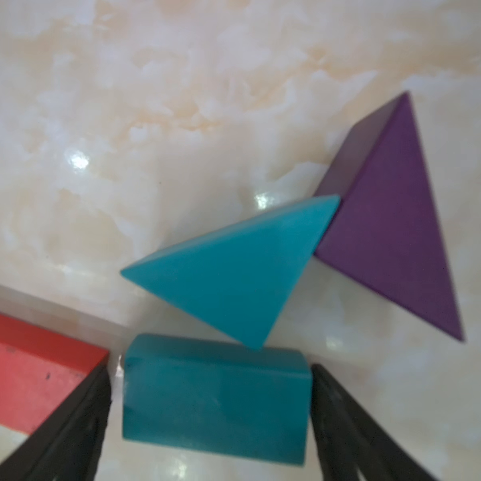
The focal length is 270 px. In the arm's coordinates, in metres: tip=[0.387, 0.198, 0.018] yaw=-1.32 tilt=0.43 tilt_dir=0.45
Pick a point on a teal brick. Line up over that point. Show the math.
Teal brick: at (215, 400)
Spot straight below the gripper: (209, 384)
Offset right in the image ≈ 0.002 m
Offset up in the image ≈ 0.000 m
Image right, in the arm's axes = (cos(yaw), sin(yaw)) = (cos(-1.32), sin(-1.32)) = (0.248, -0.969)
Image up, in the arm's axes = (-sin(yaw), cos(yaw)) = (0.969, 0.248)
Move = offset right × image right + offset up × image up = 0.002 × (0.248, -0.969) + 0.000 × (0.969, 0.248) = (0.000, -0.002) m
Goal = tip + move = (0.387, 0.198) + (0.000, -0.002) = (0.387, 0.196) m
Length of the move = √(0.000² + (-0.002)²) = 0.002 m
Lined up already (within 0.02 m)? 0.002 < 0.02, so yes
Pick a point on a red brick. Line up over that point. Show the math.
Red brick: at (7, 365)
Spot straight below the gripper: (209, 384)
Offset right in the image ≈ -0.071 m
Offset up in the image ≈ 0.007 m
Image right, in the arm's axes = (cos(yaw), sin(yaw)) = (cos(-1.32), sin(-1.32)) = (0.248, -0.969)
Image up, in the arm's axes = (-sin(yaw), cos(yaw)) = (0.969, 0.248)
Move = offset right × image right + offset up × image up = -0.071 × (0.248, -0.969) + 0.007 × (0.969, 0.248) = (-0.011, 0.071) m
Goal = tip + move = (0.387, 0.198) + (-0.011, 0.071) = (0.376, 0.269) m
Length of the move = √((-0.011)² + 0.071²) = 0.072 m
Lined up already (within 0.02 m)? 0.072 ≥ 0.02, so no
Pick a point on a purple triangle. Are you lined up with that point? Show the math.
Purple triangle: at (391, 220)
Spot straight below the gripper: (209, 384)
Offset right in the image ≈ 0.045 m
Offset up in the image ≈ 0.055 m
Image right, in the arm's axes = (cos(yaw), sin(yaw)) = (cos(-1.32), sin(-1.32)) = (0.248, -0.969)
Image up, in the arm's axes = (-sin(yaw), cos(yaw)) = (0.969, 0.248)
Move = offset right × image right + offset up × image up = 0.045 × (0.248, -0.969) + 0.055 × (0.969, 0.248) = (0.064, -0.030) m
Goal = tip + move = (0.387, 0.198) + (0.064, -0.030) = (0.451, 0.168) m
Length of the move = √(0.064² + (-0.030)²) = 0.071 m
Lined up (within 0.02 m)? 0.071 ≥ 0.02, so no
